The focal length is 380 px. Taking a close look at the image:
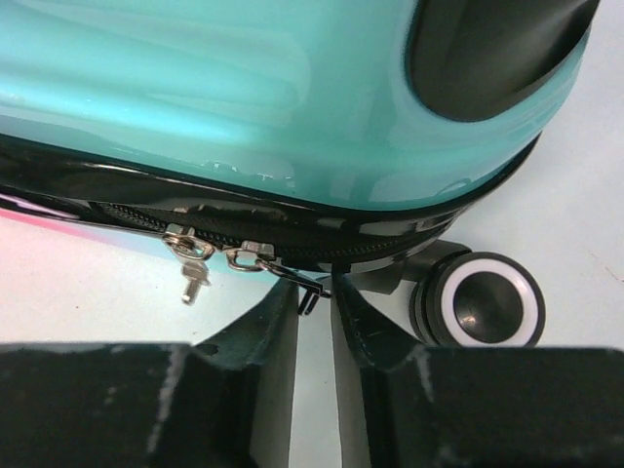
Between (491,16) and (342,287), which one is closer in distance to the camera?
(491,16)

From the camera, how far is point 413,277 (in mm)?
235

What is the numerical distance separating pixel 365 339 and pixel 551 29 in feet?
0.23

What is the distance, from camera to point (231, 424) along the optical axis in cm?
5.1

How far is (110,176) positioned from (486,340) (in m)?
0.20

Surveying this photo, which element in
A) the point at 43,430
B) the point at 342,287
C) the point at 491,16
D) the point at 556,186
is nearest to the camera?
the point at 43,430

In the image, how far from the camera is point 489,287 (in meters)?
0.22

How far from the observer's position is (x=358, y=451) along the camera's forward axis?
2.93 inches

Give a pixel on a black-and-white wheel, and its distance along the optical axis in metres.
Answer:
[489, 303], 0.218 metres

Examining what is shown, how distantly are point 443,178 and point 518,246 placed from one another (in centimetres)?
17.2

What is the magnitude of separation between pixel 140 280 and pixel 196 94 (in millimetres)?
174

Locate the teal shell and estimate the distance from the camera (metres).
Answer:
(245,88), 0.082 metres

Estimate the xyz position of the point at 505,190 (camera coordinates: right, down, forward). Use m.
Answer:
(0.129, -0.032, 0.259)

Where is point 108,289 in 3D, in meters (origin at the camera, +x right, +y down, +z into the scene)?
(-0.122, 0.030, 0.226)

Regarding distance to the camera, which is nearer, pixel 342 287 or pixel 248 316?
pixel 248 316

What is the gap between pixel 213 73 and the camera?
80 mm

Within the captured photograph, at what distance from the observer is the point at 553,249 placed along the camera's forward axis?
245 millimetres

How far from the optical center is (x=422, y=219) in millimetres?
119

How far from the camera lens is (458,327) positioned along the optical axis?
0.21 m
